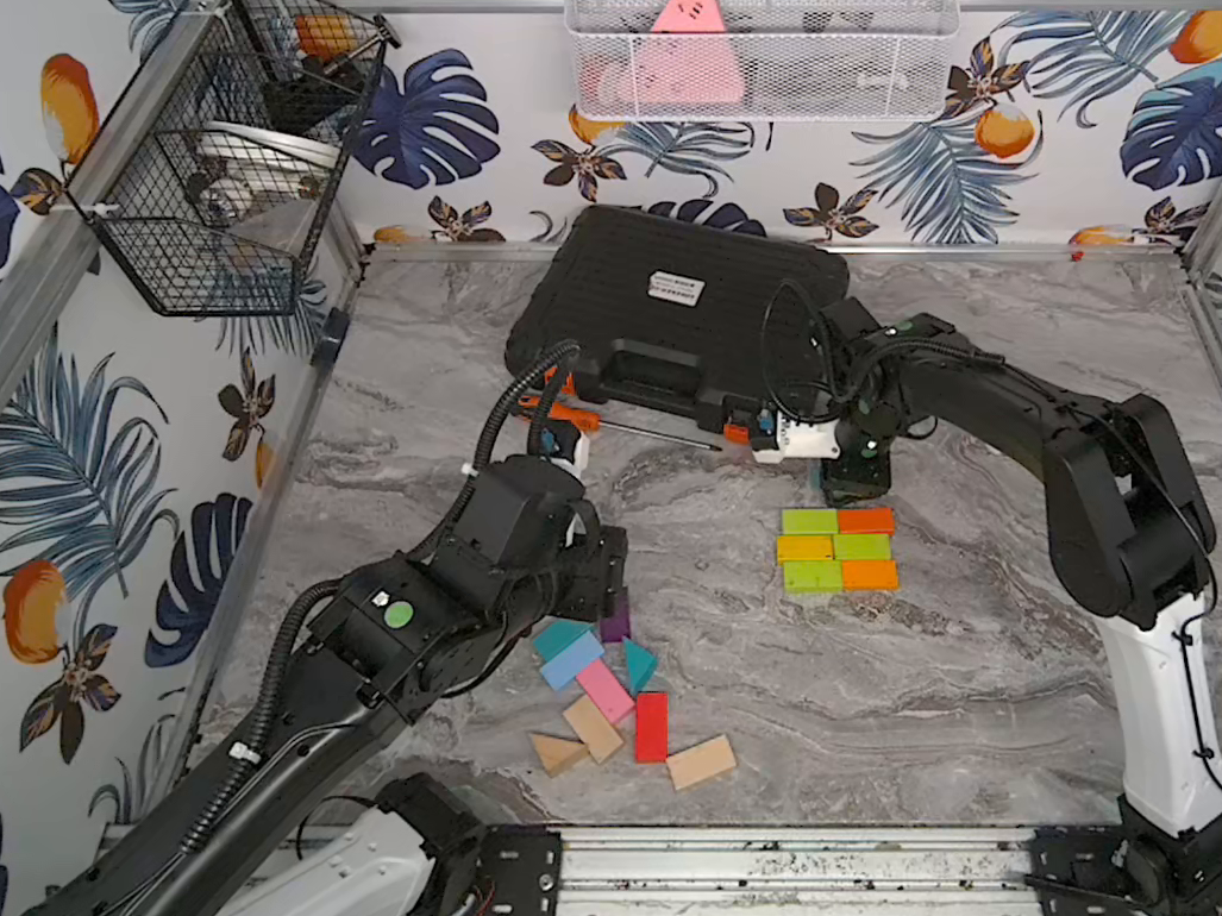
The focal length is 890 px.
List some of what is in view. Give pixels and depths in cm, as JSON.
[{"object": "pink block", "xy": [606, 689], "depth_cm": 85.7}, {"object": "black wire basket", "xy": [214, 183], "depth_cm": 84.8}, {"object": "natural wood triangle block", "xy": [555, 752], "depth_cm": 81.1}, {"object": "aluminium front rail", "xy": [622, 885], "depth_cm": 77.1}, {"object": "red block", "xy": [652, 707], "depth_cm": 84.5}, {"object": "pink triangle card", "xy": [688, 44], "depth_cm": 94.0}]
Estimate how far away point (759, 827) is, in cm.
79.1
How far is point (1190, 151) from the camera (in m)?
1.158
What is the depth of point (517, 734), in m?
0.837
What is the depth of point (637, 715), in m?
0.843
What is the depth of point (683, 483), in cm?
101.3
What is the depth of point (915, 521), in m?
0.982
